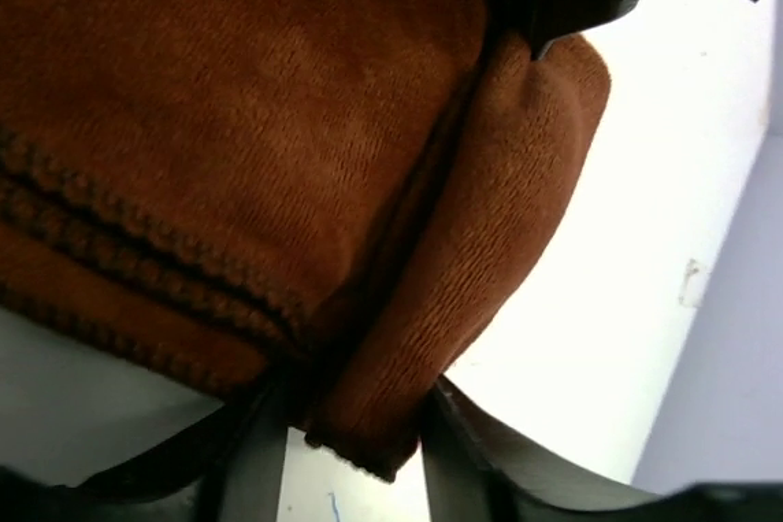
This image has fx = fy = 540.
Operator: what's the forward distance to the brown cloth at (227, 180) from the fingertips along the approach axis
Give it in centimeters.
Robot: 1.4 cm
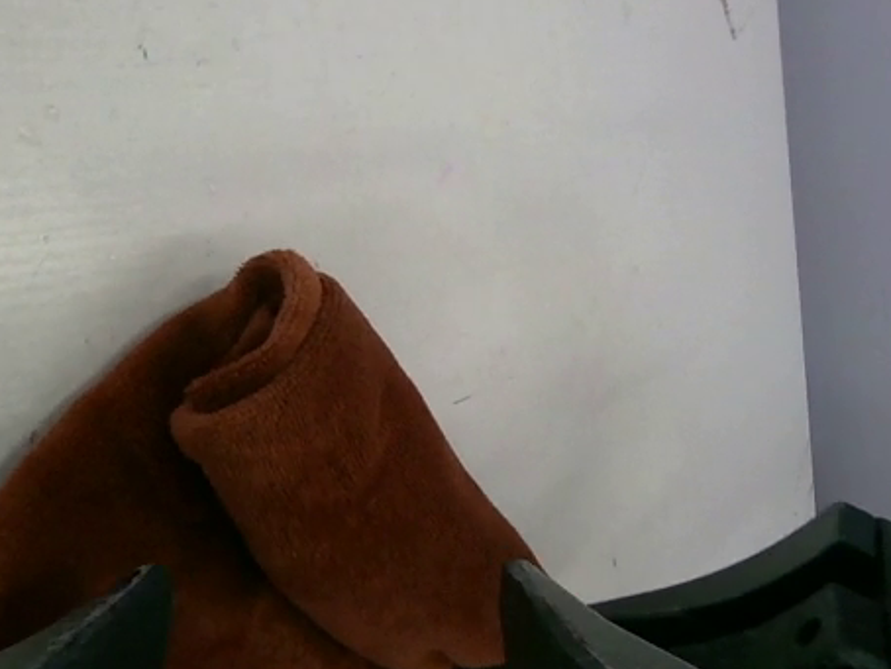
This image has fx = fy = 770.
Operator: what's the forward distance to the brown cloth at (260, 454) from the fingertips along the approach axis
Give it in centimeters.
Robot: 3.5 cm
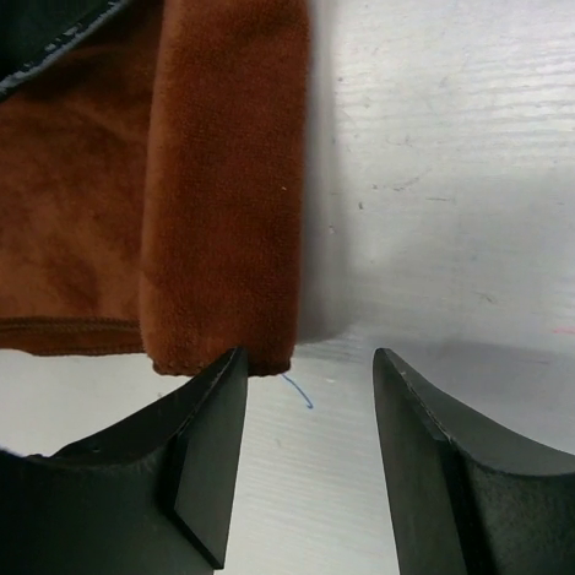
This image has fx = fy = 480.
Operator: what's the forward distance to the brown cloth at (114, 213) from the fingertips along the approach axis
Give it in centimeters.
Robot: 7.3 cm
